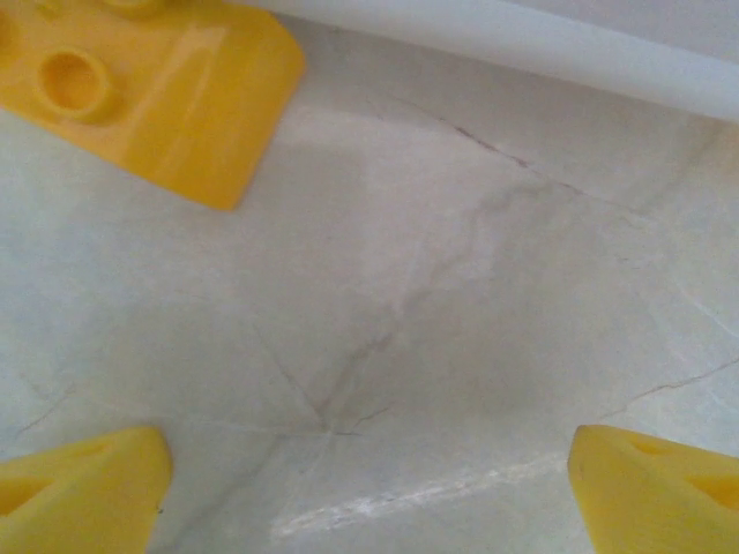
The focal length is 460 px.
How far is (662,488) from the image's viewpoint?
6.6 cm

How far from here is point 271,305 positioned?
9.2cm

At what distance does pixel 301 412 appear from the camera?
0.097 metres

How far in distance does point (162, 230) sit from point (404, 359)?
5.6 cm

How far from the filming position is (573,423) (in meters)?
0.107

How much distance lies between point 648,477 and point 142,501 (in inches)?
3.46

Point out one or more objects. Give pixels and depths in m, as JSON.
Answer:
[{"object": "yellow lego", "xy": [151, 92], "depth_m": 0.068}]

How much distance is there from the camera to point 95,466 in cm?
7.2

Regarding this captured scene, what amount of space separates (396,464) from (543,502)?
39 millimetres

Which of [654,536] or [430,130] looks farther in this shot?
[430,130]

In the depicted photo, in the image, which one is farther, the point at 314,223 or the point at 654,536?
the point at 314,223

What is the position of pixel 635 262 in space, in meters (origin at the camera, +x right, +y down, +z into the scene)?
(0.062, -0.004, 0.103)

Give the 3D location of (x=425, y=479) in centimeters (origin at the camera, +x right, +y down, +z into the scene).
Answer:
(1.4, 4.6, 10.4)

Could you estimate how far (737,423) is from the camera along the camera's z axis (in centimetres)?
11.5

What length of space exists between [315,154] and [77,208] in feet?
0.149

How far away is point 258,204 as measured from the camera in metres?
0.088

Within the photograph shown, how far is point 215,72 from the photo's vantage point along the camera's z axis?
71 mm
